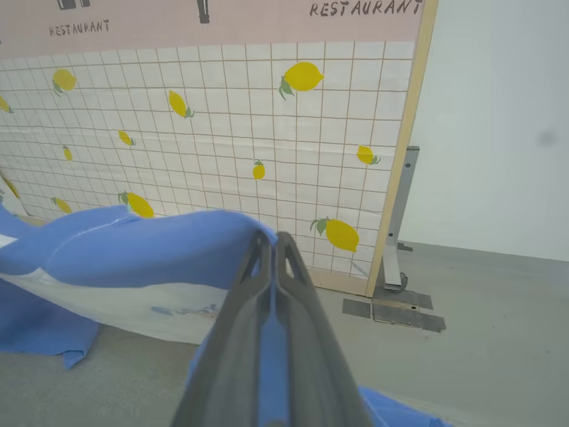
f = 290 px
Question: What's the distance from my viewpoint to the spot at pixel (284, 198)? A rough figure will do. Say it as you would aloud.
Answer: sixty-seven centimetres

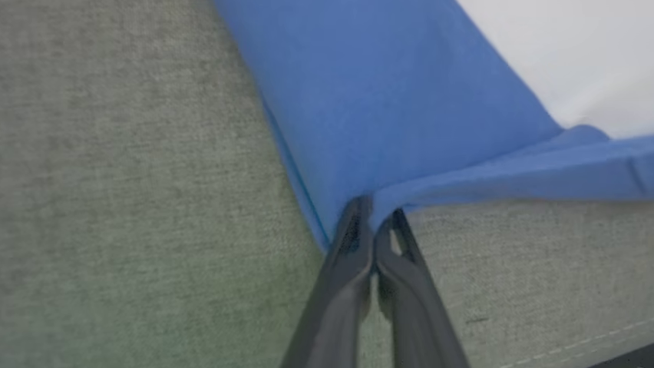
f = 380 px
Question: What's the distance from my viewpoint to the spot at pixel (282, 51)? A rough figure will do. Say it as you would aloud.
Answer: eleven centimetres

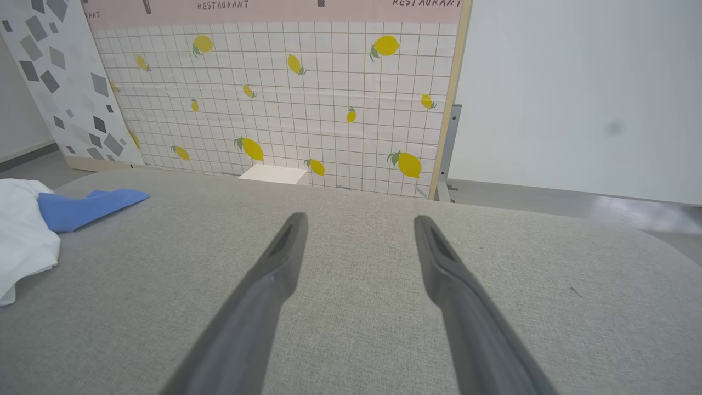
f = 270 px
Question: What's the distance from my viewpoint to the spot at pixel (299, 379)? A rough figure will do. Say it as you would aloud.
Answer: twenty centimetres

